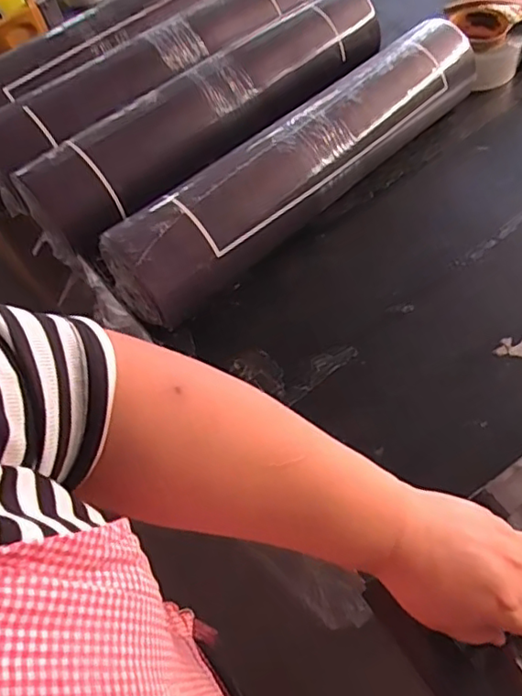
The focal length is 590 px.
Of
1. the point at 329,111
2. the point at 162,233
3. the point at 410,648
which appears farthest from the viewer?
the point at 329,111

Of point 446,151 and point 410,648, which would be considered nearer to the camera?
point 410,648

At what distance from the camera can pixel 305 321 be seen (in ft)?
1.95

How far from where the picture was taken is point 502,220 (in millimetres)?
626

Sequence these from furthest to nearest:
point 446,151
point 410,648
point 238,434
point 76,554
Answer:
point 446,151 → point 410,648 → point 238,434 → point 76,554

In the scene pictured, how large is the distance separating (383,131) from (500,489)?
402 mm

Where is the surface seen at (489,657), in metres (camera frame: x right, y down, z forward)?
(0.159, 0.215, 0.405)

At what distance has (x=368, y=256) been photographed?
62.0 centimetres

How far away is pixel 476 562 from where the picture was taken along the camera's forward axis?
0.36 metres

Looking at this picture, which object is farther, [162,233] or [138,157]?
[138,157]

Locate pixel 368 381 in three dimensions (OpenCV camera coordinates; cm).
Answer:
(10.2, 3.1, 55.4)

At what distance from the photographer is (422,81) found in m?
0.66

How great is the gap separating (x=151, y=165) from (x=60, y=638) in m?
0.55

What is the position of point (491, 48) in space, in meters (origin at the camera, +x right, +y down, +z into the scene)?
(0.293, -0.381, 0.723)

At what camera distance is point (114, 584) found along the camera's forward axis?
25.3 cm

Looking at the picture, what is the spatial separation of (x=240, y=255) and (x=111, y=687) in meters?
0.42

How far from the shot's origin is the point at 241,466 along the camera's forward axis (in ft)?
1.15

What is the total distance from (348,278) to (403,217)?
0.327ft

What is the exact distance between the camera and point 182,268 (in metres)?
0.57

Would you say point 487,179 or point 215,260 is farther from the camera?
point 487,179

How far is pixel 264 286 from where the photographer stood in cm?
62.2

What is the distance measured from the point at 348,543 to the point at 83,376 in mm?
186

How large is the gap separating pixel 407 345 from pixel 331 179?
198mm
